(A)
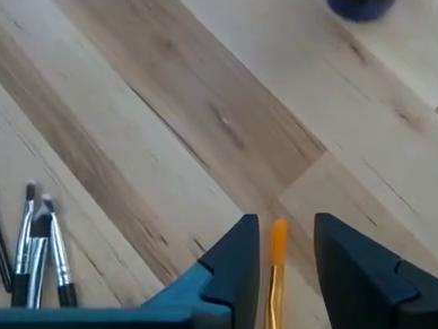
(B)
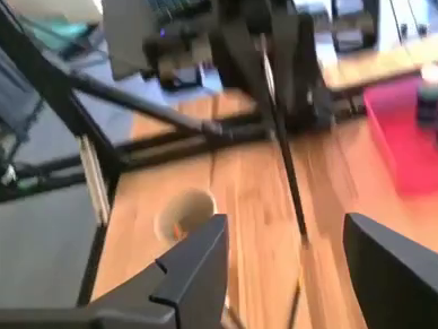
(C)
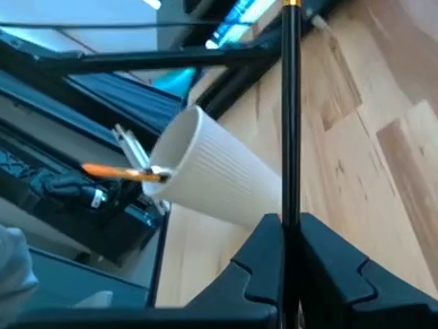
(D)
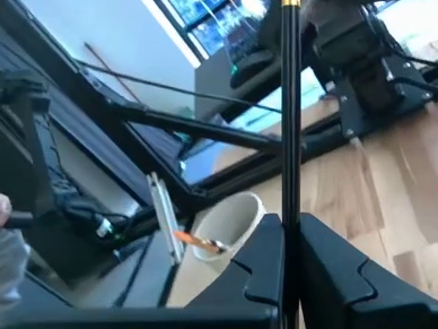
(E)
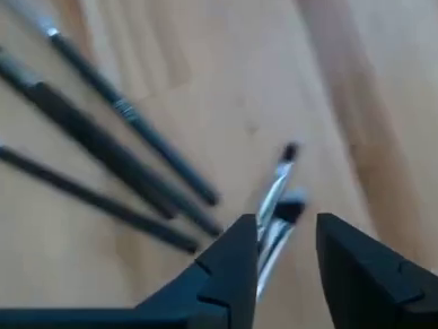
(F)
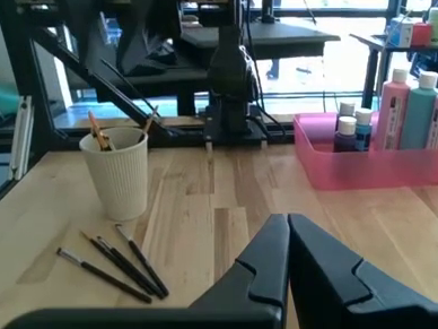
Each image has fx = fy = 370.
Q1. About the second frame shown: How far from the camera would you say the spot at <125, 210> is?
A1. Around 655 millimeters.

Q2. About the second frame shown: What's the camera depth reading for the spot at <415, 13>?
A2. Around 2132 millimeters.

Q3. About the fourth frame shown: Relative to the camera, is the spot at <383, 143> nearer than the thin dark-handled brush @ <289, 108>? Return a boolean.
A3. False

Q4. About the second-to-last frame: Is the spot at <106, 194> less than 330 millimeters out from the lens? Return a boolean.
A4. True

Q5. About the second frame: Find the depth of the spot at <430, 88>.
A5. Around 497 millimeters.

